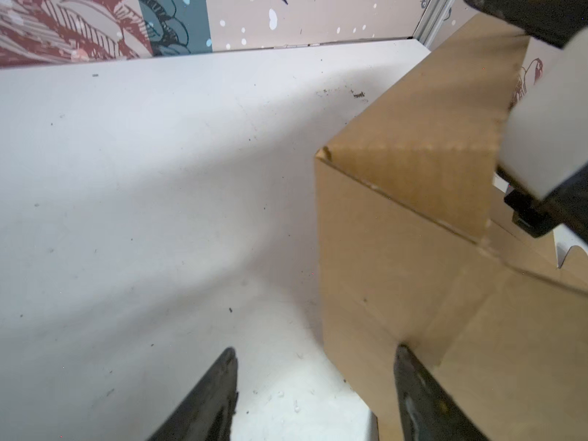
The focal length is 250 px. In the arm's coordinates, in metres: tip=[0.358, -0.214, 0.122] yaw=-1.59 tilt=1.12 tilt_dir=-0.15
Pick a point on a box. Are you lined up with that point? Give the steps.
Box: pixel (550, 362)
Spot straight below the gripper: (277, 381)
Offset right in the picture ≈ 0.054 m
Offset up in the picture ≈ -0.007 m, after correcting for the viewing angle (in raw pixels, the point is above the landing spot)
Picture right, in the arm's axes = (cos(yaw), sin(yaw)) = (cos(-1.59), sin(-1.59)) = (-0.019, -1.000)
Picture up, in the arm's axes = (-sin(yaw), cos(yaw)) = (1.000, -0.019)
Move = offset right * picture right + offset up * picture up = 0.054 * (-0.019, -1.000) + (-0.007) * (1.000, -0.019) = (-0.008, -0.054) m
Goal = tip + move = (0.358, -0.214) + (-0.008, -0.054) = (0.350, -0.268) m
Length of the move = sqrt((-0.008)^2 + (-0.054)^2) = 0.055 m
Lined up (within 0.02 m)? 0.055 >= 0.02, so no
